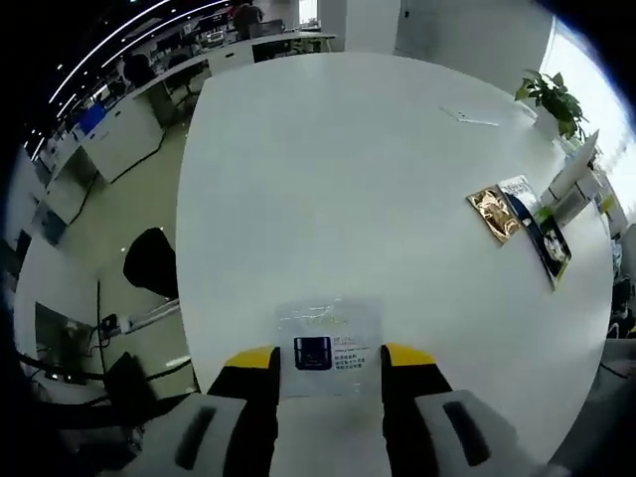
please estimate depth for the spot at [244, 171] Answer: 19.0 cm
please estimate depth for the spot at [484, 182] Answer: 19.5 cm
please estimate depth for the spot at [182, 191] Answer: 18.2 cm
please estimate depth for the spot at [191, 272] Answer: 14.2 cm
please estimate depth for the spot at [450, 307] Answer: 13.3 cm
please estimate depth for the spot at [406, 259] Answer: 14.9 cm
